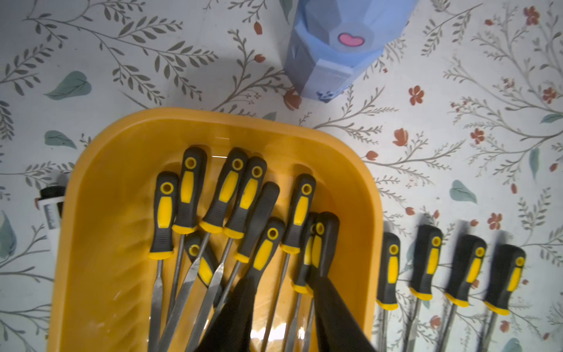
### Robot, how far are your fingertips from the storage box at (101, 188), in centimetres?
10.8

### Robot, how far are your fingertips from the marker at (53, 210), in centimetres?
17.0

